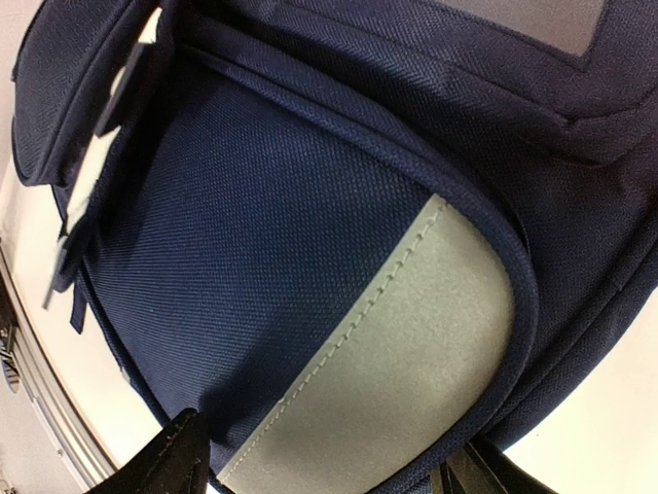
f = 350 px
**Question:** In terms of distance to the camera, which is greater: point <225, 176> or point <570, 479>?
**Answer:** point <570, 479>

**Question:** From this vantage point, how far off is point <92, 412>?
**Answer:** Approximately 303 mm.

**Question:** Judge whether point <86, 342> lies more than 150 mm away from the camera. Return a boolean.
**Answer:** True

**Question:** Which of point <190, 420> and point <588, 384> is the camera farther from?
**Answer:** Probably point <588, 384>.

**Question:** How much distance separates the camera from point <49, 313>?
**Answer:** 342 mm, roughly.

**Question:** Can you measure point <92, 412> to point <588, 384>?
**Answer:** Around 441 mm.

